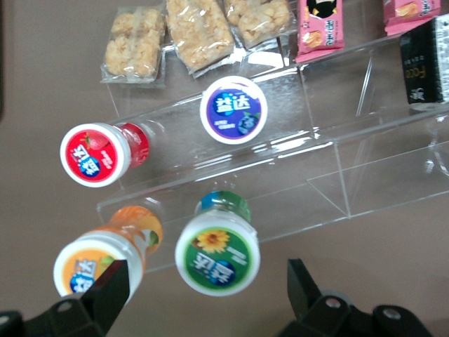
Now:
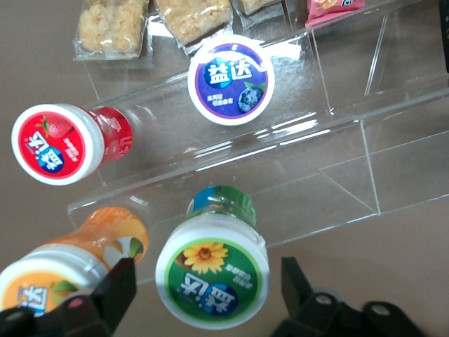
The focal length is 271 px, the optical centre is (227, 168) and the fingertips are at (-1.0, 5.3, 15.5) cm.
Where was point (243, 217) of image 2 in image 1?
[240, 214]
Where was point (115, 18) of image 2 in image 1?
[137, 49]
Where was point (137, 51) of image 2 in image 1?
[154, 76]
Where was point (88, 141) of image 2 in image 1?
[120, 153]
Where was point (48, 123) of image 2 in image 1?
[89, 138]
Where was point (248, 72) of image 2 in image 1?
[247, 104]
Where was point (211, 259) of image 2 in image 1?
[217, 242]
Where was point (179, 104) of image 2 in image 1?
[189, 122]
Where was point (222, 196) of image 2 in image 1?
[224, 198]
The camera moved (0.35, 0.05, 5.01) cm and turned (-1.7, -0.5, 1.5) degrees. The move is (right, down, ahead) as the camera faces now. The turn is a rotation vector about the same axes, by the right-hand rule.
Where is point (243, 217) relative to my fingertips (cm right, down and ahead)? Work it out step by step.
In image 1: (240, 214)
Lens distortion: small
Corrected for the turn = (240, 214) rotated by (1.7, 0.5, -1.5) degrees = (243, 205)
Disparity in y = 205 - 217 = -12 px
Pixels from centre = 205 - 168 = 37 px
Depth = (focal length * move down - pixels from centre * move ahead) / disparity = (271 * 0.05 - 37 * 5.01) / (-12) = (13.55 - 185.37) / (-12) = -171.82 / (-12) = 14.3 cm
Right of the camera = (x - centre x) * depth / focal length = (243 - 227) * 14.3 / 271 = 0.8 cm
Down from the camera = (y - centre y) * depth / focal length = (217 - 168) * 14.3 / 271 = 2.6 cm
Offset = (right, down, depth) - fingertips = (0.8, 2.6, 14.3) - (-1.0, 5.3, 15.5) = (1.8, -2.7, -1.2) cm
Would the fingertips close on that exact spot? no
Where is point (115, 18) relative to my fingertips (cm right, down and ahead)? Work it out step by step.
In image 1: (137, 49)
Lens distortion: small
Corrected for the turn = (137, 49) rotated by (1.7, 0.5, -1.5) degrees = (135, 42)
Disparity in y = 42 - 18 = 24 px
Pixels from centre = 42 - 168 = -126 px
Depth = (focal length * move down - pixels from centre * move ahead) / disparity = (271 * 0.05 - (-126) * 5.01) / 24 = (13.55 - (-631.26)) / 24 = 644.81 / 24 = 26.9 cm
Right of the camera ≈ -11.3 cm
Down from the camera ≈ -15.1 cm
Offset = (right, down, depth) - fingertips = (-11.3, -15.1, 26.9) - (-1.0, 5.3, 15.5) = (-10.3, -20.4, 11.4) cm
Would the fingertips close on that exact spot? no
